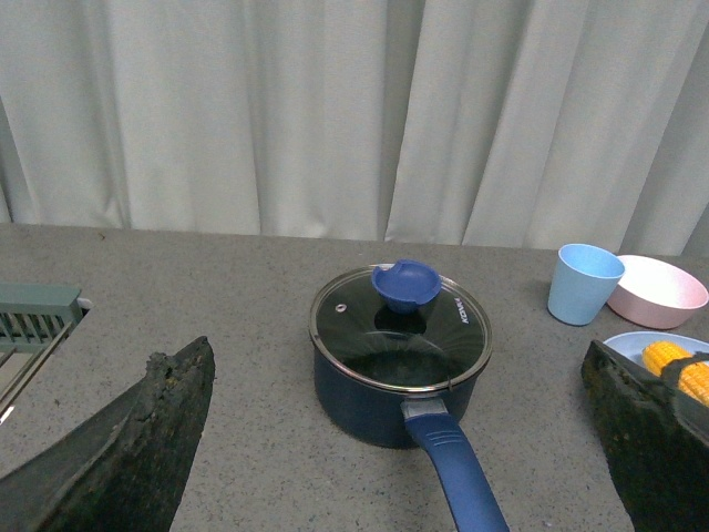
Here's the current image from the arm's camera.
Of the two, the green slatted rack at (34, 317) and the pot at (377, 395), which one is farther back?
green slatted rack
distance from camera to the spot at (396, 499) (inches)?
14.0
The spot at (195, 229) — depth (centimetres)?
69.9
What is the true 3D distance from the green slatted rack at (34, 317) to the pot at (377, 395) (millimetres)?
469
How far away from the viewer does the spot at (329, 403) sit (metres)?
0.400
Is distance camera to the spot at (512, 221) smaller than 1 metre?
Yep.
